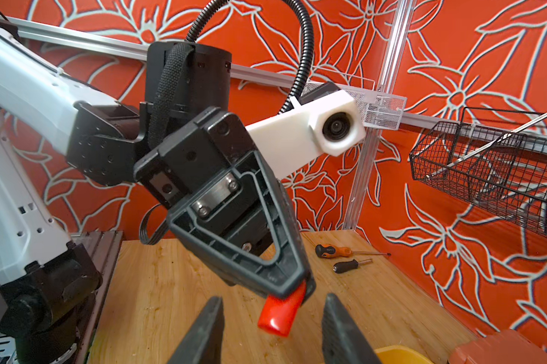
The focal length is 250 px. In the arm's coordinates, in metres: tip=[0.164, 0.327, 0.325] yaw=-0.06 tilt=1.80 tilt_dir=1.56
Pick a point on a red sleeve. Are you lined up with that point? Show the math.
Red sleeve: at (280, 315)
Spot straight below the gripper: (271, 323)
Error right in the picture: about 0.003 m
Error up in the picture: about 0.004 m
Picture right, in the arm's axes = (cos(yaw), sin(yaw)) = (cos(-0.06), sin(-0.06)) = (0.998, -0.060)
Picture up, in the arm's axes = (-sin(yaw), cos(yaw)) = (0.060, 0.998)
Move = error right * picture right + error up * picture up = 0.003 * (0.998, -0.060) + 0.004 * (0.060, 0.998) = (0.003, 0.004) m
New position = tip + move = (0.164, 0.327) + (0.003, 0.004) = (0.167, 0.331) m
Distance to move = sqrt(0.003^2 + 0.004^2) = 0.005 m
Lined up (within 0.02 m)? 0.005 < 0.02, so yes
